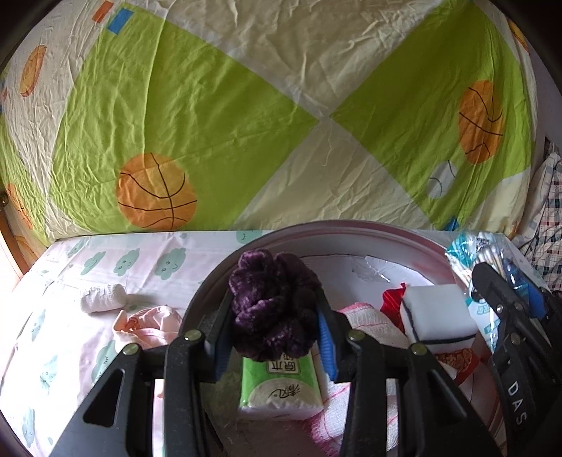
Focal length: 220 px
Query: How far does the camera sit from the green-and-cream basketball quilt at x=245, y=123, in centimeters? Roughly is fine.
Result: Roughly 23 centimeters.
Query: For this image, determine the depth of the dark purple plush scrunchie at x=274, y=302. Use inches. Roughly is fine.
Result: Roughly 4 inches.
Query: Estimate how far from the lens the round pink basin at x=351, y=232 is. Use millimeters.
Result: Roughly 233 millimeters.
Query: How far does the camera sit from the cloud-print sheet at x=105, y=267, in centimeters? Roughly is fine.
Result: Roughly 28 centimeters.
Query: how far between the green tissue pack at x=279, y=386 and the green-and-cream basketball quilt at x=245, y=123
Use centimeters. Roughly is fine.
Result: Roughly 26 centimeters.
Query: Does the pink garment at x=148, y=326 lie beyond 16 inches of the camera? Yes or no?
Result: No.
